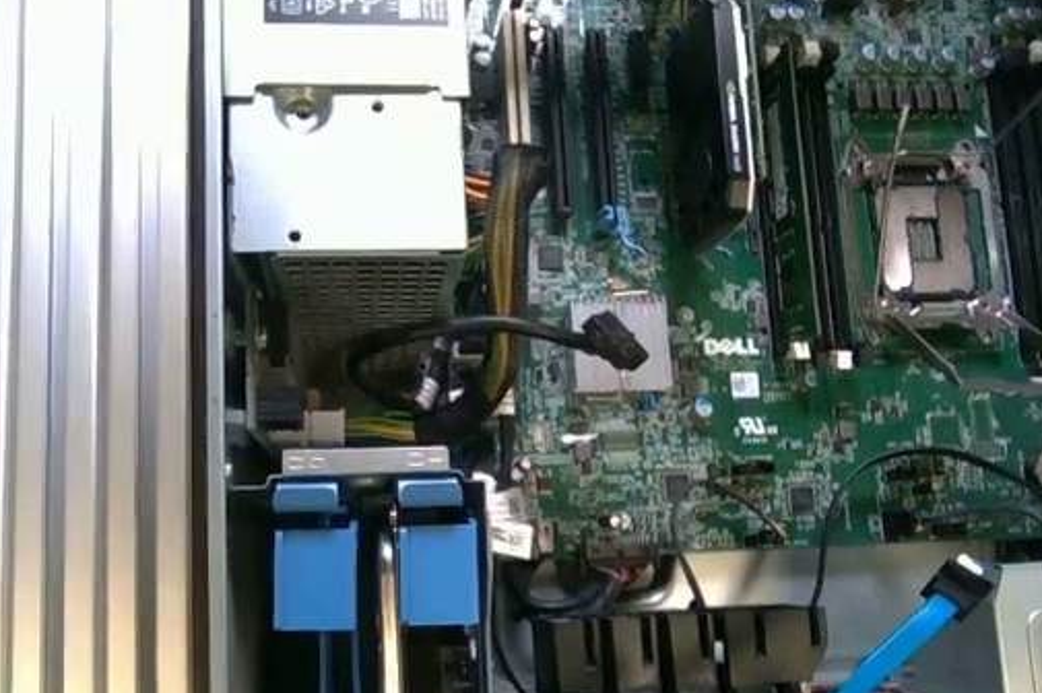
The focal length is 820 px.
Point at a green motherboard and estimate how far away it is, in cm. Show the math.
Position in the image: (764, 413)
Edges: (795, 0), (805, 543)
Size in the image = sqrt((805 - 795)^2 + (543 - 0)^2) = 543 px
Real size ≈ 26.2 cm
Depth = focal length * real size / size in the image = 820 * 26.2 / 543 = 39.6 cm
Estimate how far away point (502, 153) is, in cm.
29.7
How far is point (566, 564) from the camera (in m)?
0.360
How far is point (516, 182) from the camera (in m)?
0.289
